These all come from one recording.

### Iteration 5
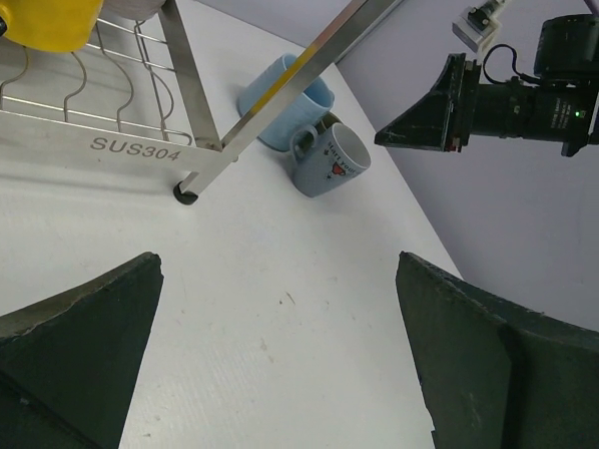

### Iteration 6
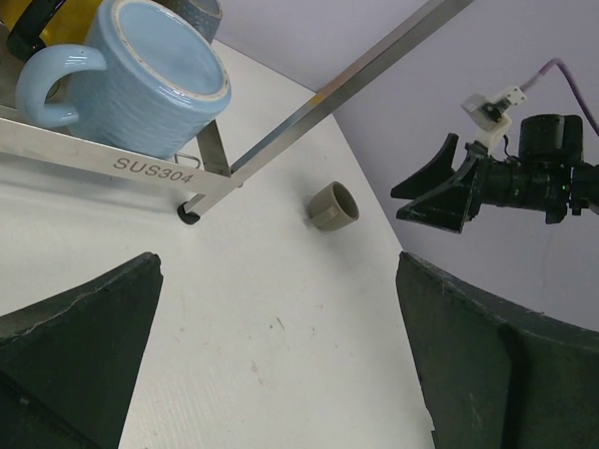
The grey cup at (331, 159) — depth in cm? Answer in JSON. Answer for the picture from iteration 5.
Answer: {"answer_cm": 46.4}
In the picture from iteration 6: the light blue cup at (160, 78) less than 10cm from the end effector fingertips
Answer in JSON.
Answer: {"answer": false}
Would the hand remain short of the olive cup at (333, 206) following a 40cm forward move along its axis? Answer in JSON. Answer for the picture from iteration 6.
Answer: {"answer": false}
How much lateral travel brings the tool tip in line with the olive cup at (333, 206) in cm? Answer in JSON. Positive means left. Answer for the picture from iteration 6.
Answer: {"left_cm": -7.2}
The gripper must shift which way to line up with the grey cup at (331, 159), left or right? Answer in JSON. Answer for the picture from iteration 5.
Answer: {"answer": "right"}
